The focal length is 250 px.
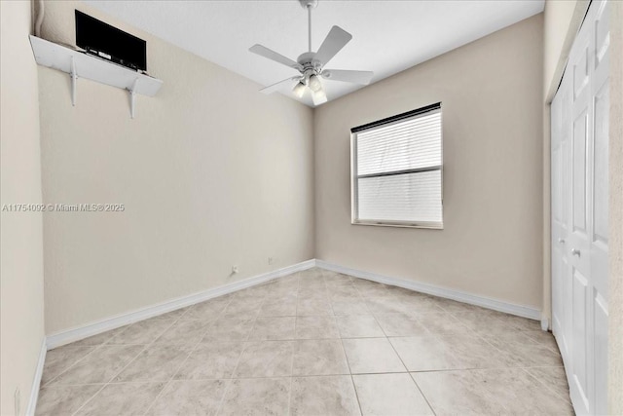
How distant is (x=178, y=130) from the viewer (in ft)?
9.46

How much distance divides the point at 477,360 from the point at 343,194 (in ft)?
9.42

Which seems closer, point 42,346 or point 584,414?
point 584,414

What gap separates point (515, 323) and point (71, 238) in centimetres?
414

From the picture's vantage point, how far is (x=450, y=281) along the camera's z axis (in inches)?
120

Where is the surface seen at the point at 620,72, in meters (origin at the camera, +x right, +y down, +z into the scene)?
(0.65, -0.28, 0.52)

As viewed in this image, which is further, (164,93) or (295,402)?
(164,93)

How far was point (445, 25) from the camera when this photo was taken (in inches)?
100

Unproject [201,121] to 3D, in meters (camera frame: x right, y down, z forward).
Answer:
(-1.37, -1.08, 3.09)

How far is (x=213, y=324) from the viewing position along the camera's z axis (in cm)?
246

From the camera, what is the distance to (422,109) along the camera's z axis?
128 inches

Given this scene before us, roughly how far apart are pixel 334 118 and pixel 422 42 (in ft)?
5.79

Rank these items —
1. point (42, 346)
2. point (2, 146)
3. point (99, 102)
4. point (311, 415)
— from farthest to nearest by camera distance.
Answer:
point (99, 102)
point (42, 346)
point (311, 415)
point (2, 146)

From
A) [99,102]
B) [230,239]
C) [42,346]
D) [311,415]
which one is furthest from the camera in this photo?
[230,239]

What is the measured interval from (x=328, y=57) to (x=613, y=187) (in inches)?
78.0

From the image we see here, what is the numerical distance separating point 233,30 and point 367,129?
223 centimetres

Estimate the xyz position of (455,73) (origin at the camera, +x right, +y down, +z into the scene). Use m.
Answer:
(1.72, -1.61, 2.96)

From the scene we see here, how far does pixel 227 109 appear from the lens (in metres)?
3.36

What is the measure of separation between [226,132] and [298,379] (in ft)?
9.65

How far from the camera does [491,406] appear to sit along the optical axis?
144 centimetres

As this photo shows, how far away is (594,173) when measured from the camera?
1084mm

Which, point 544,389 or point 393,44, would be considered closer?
point 544,389

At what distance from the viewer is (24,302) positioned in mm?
1404
